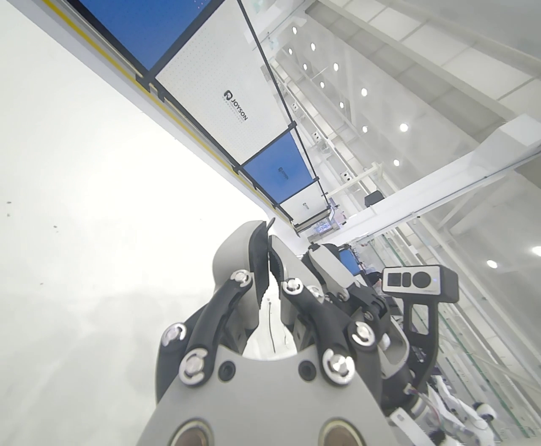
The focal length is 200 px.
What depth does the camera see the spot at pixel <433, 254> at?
413.6 centimeters.
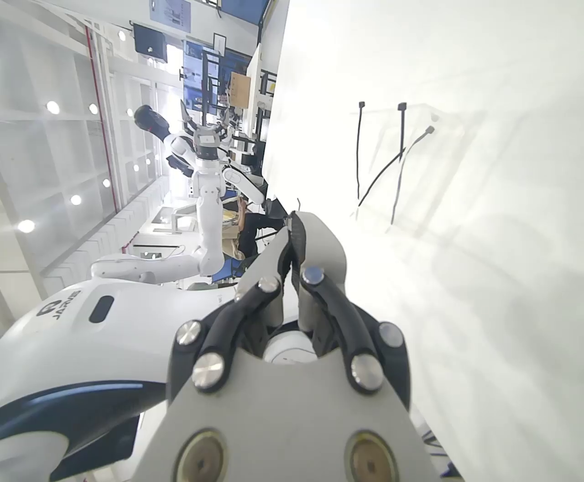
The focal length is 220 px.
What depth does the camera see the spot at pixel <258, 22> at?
366.7 centimeters.
